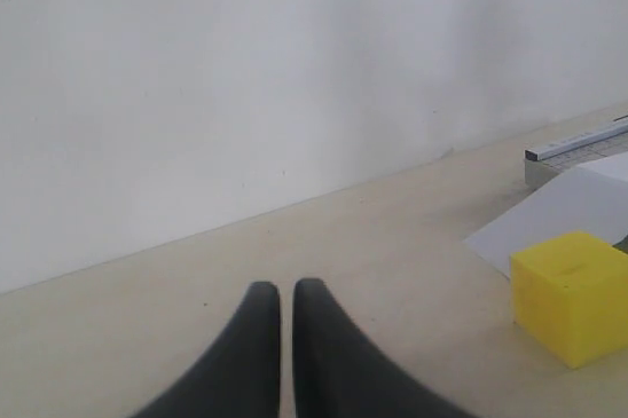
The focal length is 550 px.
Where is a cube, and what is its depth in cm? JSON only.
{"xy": [580, 290], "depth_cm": 34.9}
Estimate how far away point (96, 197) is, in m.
0.659
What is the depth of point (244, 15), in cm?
62.5
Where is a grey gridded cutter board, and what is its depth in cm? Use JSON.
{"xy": [542, 170], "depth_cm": 57.3}
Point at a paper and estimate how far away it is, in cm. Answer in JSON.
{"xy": [601, 197], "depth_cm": 49.4}
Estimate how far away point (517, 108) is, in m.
0.746
